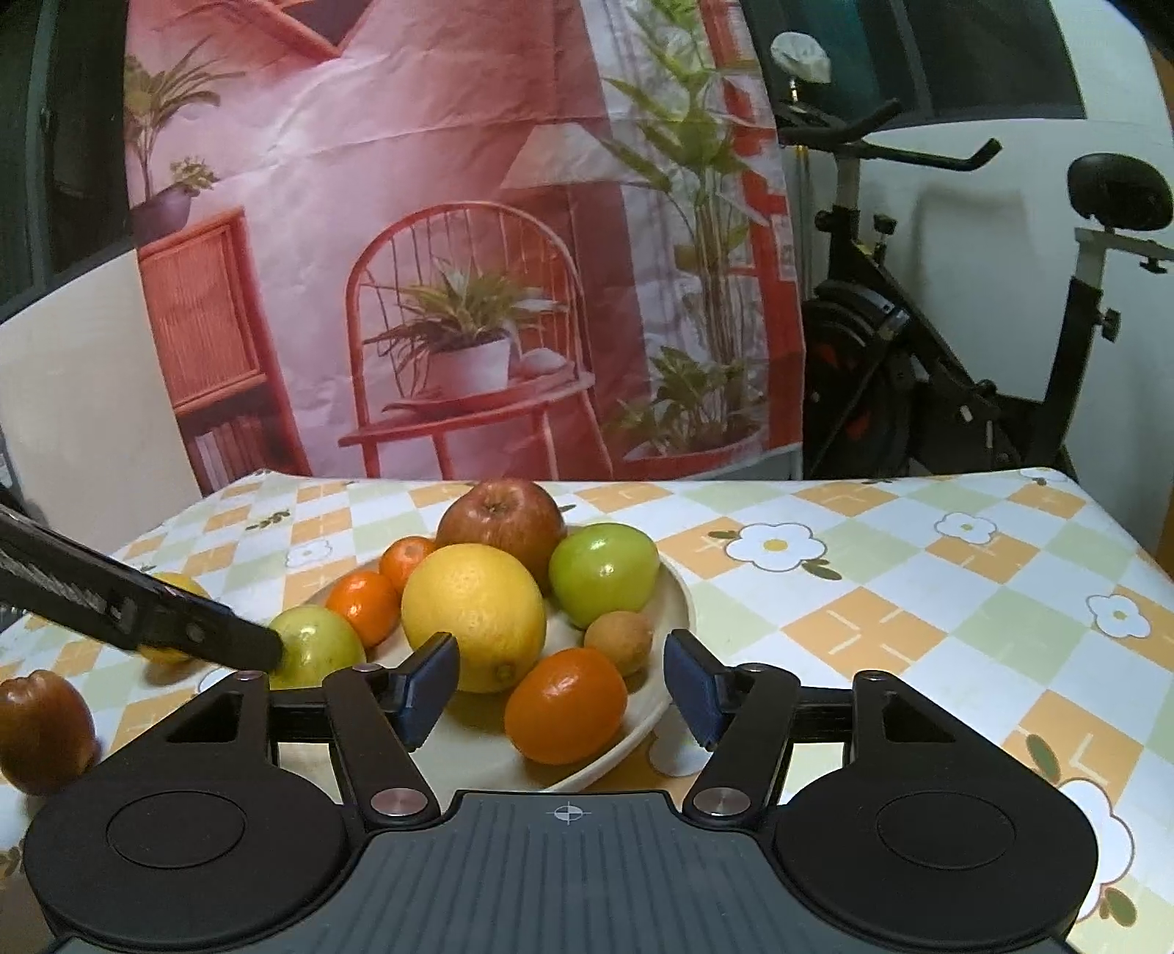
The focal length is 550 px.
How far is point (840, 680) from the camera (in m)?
0.184
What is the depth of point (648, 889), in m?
0.044
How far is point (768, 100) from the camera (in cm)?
85.0
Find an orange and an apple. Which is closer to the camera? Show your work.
Orange: pixel (569, 707), depth ≈ 16.1 cm
Apple: pixel (605, 568), depth ≈ 21.9 cm
Compare the depths: 16.1 < 21.9
Closer to the camera: orange
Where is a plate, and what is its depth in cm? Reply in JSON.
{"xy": [467, 750], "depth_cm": 18.5}
